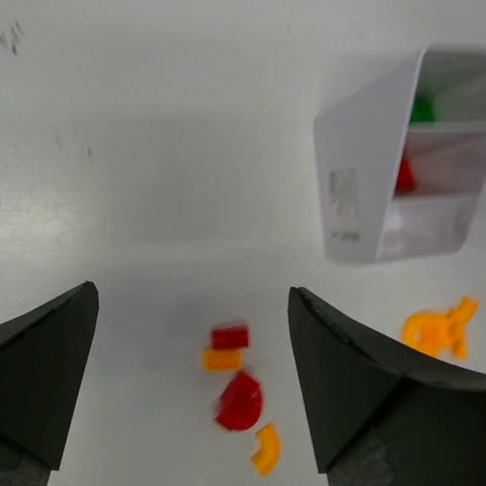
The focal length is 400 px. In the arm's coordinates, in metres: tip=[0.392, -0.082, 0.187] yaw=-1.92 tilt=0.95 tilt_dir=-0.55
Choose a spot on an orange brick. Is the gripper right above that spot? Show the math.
Orange brick: pixel (222, 359)
Going straight down, the gripper lands at: (140, 275)
Error right in the picture ≈ 0.070 m
Error up in the picture ≈ -0.072 m
Picture right, in the arm's axes = (cos(yaw), sin(yaw)) = (cos(-1.92), sin(-1.92)) = (-0.342, -0.940)
Picture up, in the arm's axes = (-sin(yaw), cos(yaw)) = (0.940, -0.342)
Move = error right · picture right + error up · picture up = 0.070 · (-0.342, -0.940) + (-0.072) · (0.940, -0.342) = (-0.092, -0.041) m
Goal = tip + move = (0.392, -0.082) + (-0.092, -0.041) = (0.300, -0.123) m
Length of the move = √((-0.092)² + (-0.041)²) = 0.101 m
Lined up (within 0.02 m)? 0.101 ≥ 0.02, so no
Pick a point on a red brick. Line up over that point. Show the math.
Red brick: pixel (231, 336)
Going straight down, the gripper lands at: (140, 275)
Error right in the picture ≈ 0.077 m
Error up in the picture ≈ -0.052 m
Picture right, in the arm's axes = (cos(yaw), sin(yaw)) = (cos(-1.92), sin(-1.92)) = (-0.342, -0.940)
Picture up, in the arm's axes = (-sin(yaw), cos(yaw)) = (0.940, -0.342)
Move = error right · picture right + error up · picture up = 0.077 · (-0.342, -0.940) + (-0.052) · (0.940, -0.342) = (-0.075, -0.055) m
Goal = tip + move = (0.392, -0.082) + (-0.075, -0.055) = (0.317, -0.137) m
Length of the move = √((-0.075)² + (-0.055)²) = 0.093 m
Lined up to begin with (within 0.02 m)? 0.093 ≥ 0.02, so no
